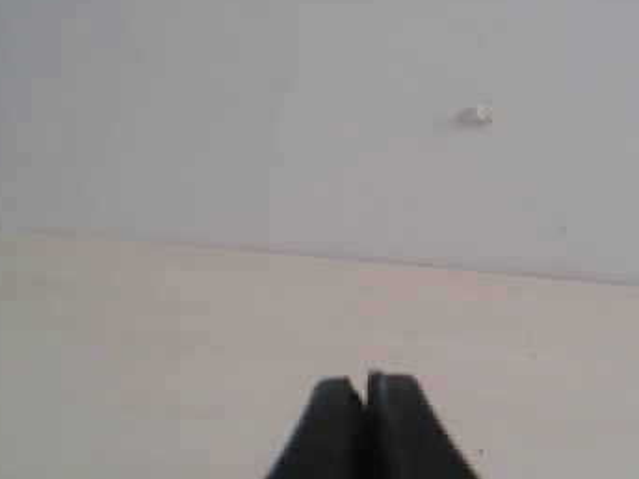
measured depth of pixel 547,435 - 53 cm
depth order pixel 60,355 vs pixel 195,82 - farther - pixel 195,82
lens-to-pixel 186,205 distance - 68 cm
